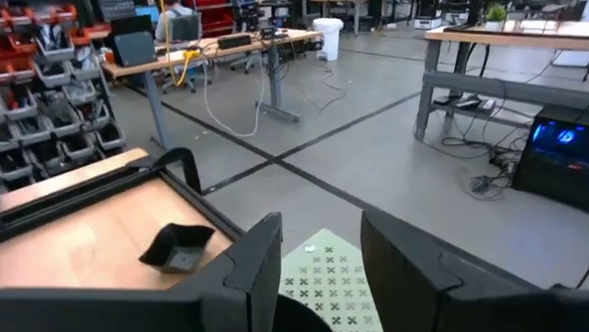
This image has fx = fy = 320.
Query: The point at <234, 40> is how far from the camera? A rough figure will do. Tell me briefly.
Result: Its depth is about 2.5 metres.
Query: Along the viewing direction, how far away is the point at <120, 6>? A rough figure will do. Tell me briefly.
Result: It's 4.0 metres away.
Query: Estimate how far from the lens the point at <306, 150> is. A rough figure will do. Tell me briefly.
Result: Roughly 2.6 metres from the viewpoint.
Query: Compare the depth of the point at <418, 86> and the point at <79, 224>. Which is farther? Tell me briefly.
Result: Farther: the point at <418, 86>
Query: What's the range from the camera to the point at <139, 233>? A rough figure will do. Tell me briefly.
Result: The point at <139, 233> sits about 0.5 metres away.
